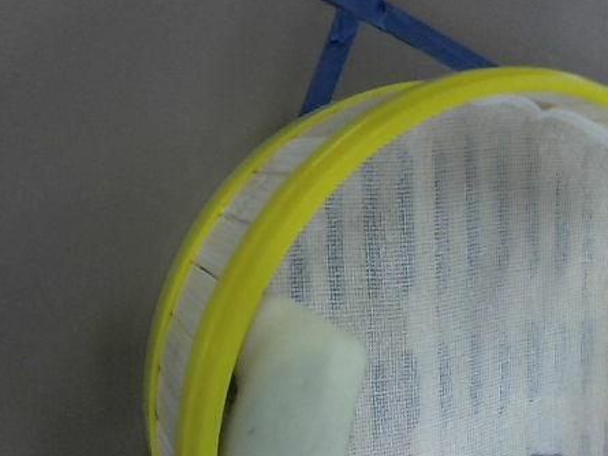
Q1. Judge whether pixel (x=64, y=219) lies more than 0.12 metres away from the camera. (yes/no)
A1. yes

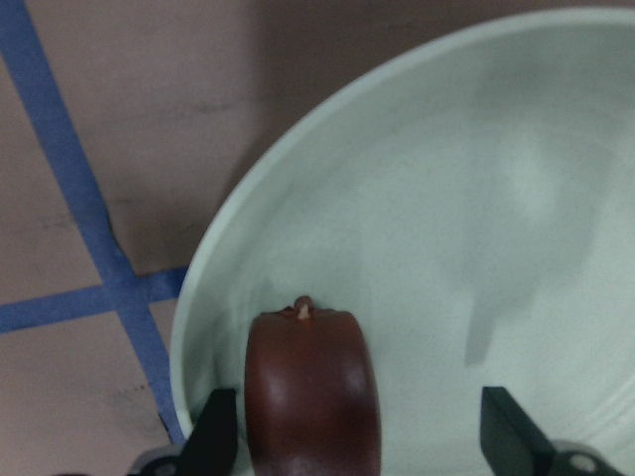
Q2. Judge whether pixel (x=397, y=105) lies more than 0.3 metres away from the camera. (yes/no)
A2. no

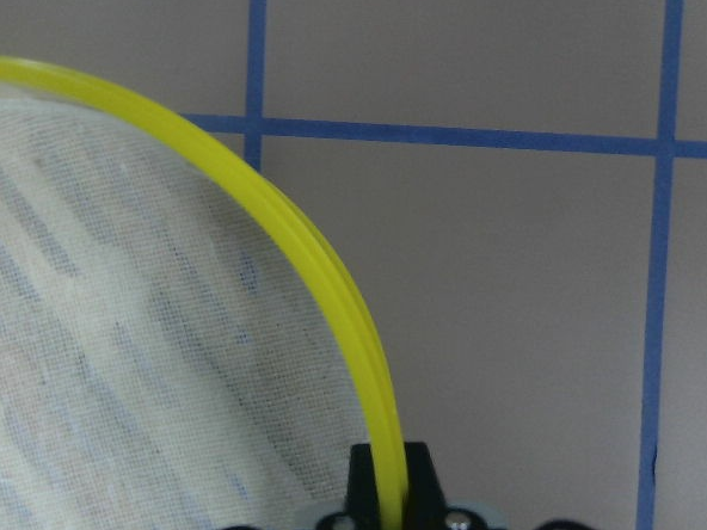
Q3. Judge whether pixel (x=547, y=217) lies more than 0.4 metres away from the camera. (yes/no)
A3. no

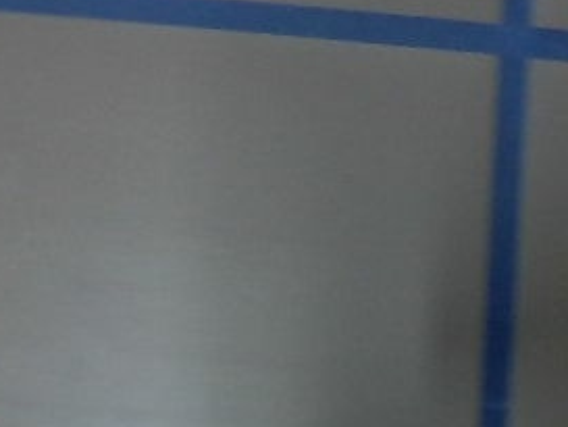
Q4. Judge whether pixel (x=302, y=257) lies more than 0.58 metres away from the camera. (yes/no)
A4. no

